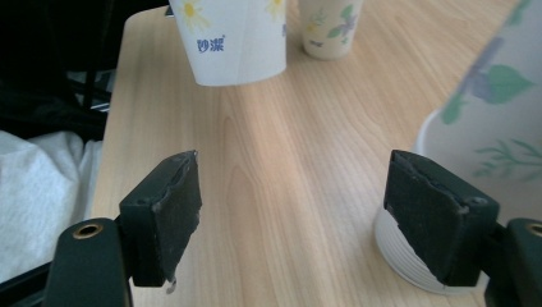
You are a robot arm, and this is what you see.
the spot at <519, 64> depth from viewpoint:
7.0 cm
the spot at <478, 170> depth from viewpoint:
9.2 cm
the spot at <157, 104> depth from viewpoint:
29.6 cm
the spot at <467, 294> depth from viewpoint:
16.7 cm
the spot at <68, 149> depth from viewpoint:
27.0 cm
